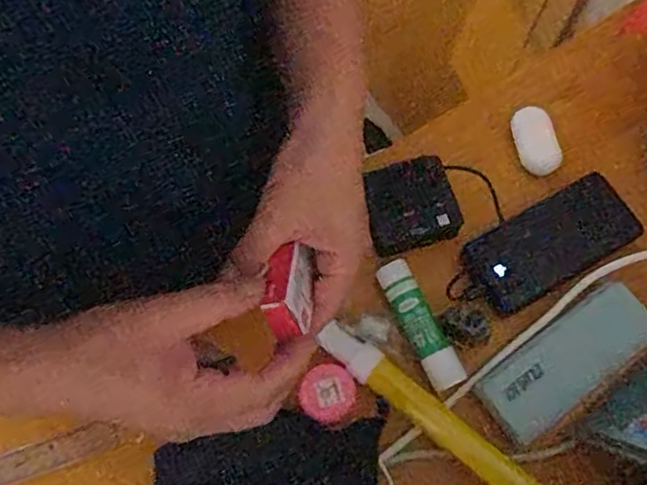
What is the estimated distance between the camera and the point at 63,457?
0.483m

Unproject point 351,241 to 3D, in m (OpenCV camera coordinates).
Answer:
(0.017, 0.000, 0.342)

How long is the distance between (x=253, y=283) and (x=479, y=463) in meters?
0.252

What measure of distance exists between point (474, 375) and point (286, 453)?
16.4cm

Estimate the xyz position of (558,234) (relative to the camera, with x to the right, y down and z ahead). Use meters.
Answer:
(0.215, -0.007, 0.529)

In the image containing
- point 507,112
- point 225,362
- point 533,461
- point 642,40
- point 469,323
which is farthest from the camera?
point 507,112

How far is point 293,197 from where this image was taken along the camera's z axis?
1.102 ft

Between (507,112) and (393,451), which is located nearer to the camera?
(393,451)

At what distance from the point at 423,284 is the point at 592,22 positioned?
1.469 ft

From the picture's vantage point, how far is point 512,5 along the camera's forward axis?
828mm

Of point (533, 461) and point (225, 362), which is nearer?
point (225, 362)

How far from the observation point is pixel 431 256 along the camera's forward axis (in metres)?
0.544

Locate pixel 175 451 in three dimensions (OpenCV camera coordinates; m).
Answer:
(-0.110, 0.157, 0.451)

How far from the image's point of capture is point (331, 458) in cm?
45.4

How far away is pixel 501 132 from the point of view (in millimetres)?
905

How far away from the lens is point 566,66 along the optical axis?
78.2 centimetres

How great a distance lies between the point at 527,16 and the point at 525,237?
42.6 cm

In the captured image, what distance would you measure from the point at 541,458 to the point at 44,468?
387 mm

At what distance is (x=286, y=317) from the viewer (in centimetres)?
32.6

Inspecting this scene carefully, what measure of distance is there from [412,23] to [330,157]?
70.8cm

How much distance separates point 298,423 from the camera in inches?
18.30

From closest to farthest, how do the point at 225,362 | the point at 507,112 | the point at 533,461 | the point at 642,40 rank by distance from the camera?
the point at 225,362
the point at 533,461
the point at 642,40
the point at 507,112

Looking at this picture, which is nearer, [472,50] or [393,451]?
[393,451]
